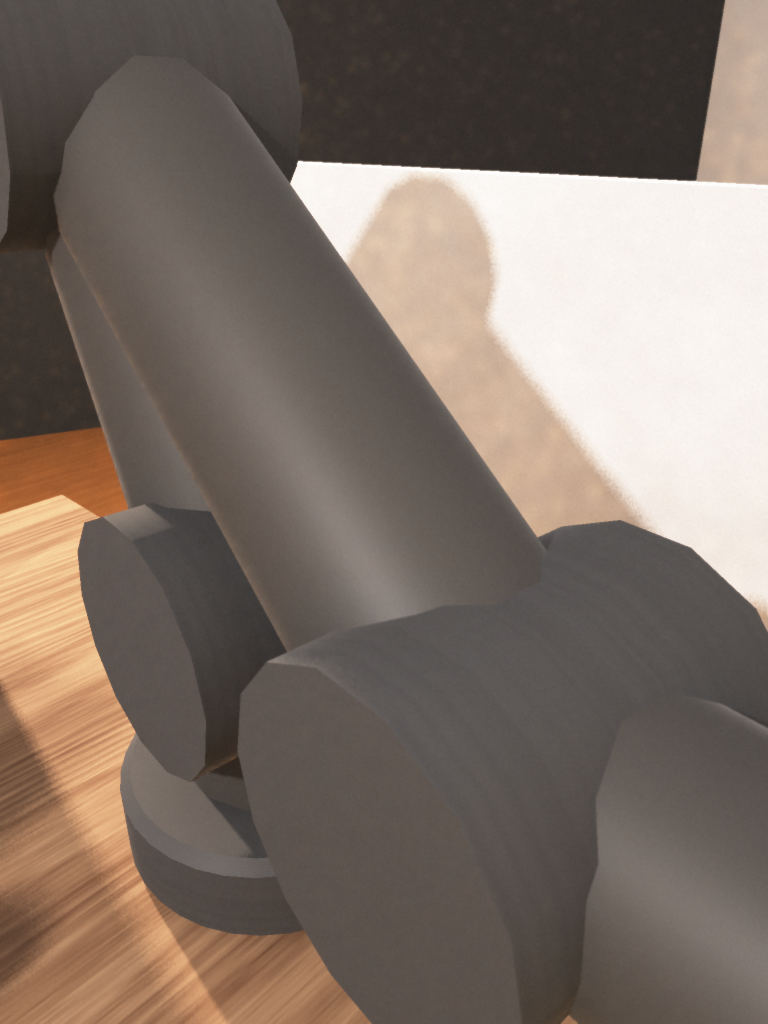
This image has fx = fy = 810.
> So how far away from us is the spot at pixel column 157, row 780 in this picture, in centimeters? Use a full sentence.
Relative to the camera, the spot at pixel column 157, row 780 sits at a depth of 28.4 cm.
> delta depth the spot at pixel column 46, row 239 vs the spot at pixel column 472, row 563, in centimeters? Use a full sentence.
The spot at pixel column 46, row 239 is farther from the camera than the spot at pixel column 472, row 563 by 7.8 cm.
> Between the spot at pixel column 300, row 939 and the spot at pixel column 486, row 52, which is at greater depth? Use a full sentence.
Comparing how far the spot at pixel column 300, row 939 and the spot at pixel column 486, row 52 are from the camera, the farther is the spot at pixel column 486, row 52.
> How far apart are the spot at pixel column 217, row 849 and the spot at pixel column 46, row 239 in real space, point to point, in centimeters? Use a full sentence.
The segment joining the spot at pixel column 217, row 849 and the spot at pixel column 46, row 239 has a length of 19.7 cm.
